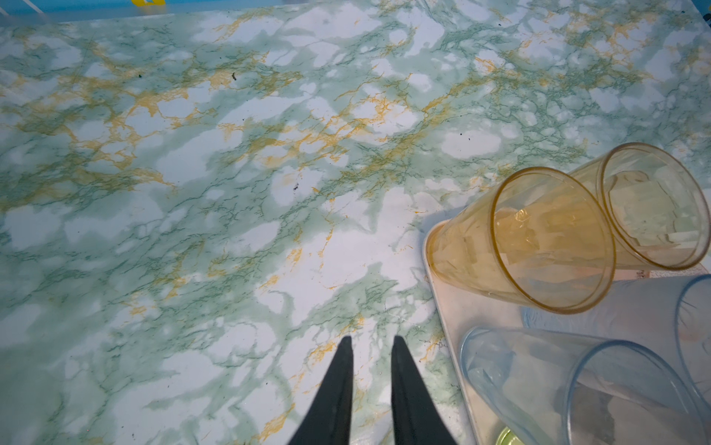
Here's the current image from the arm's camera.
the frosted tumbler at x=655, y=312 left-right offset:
right: 0.180m
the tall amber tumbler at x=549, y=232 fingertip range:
0.176m
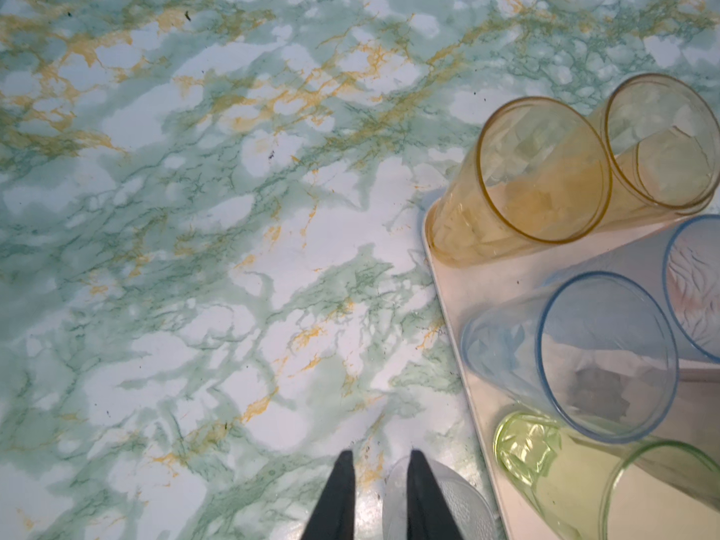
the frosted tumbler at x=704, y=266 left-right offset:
right: 0.230m
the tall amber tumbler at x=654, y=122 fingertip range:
0.282m
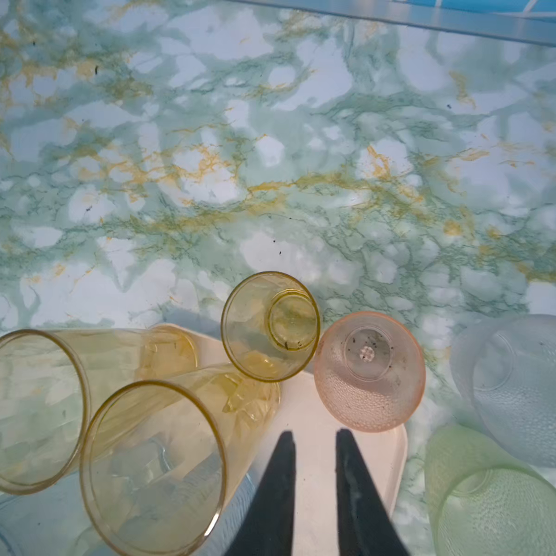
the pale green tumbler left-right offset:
right: 0.100m
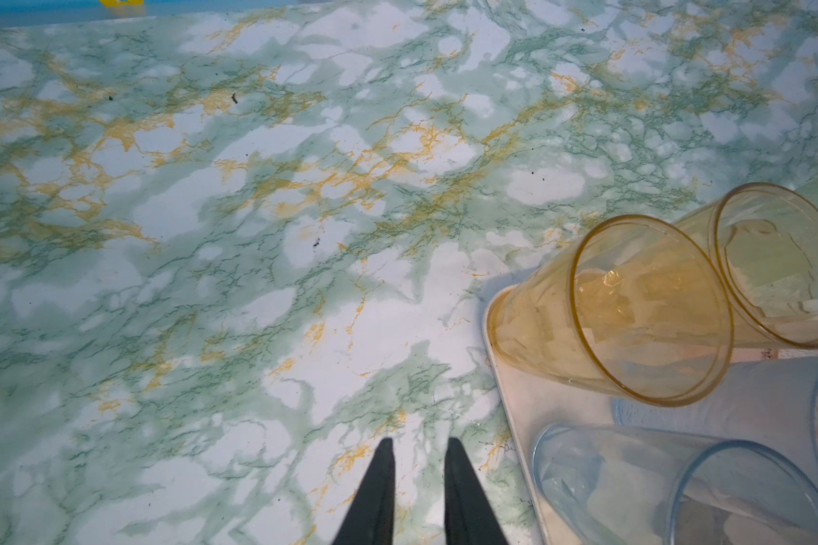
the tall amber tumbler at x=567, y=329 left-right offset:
right: 0.069m
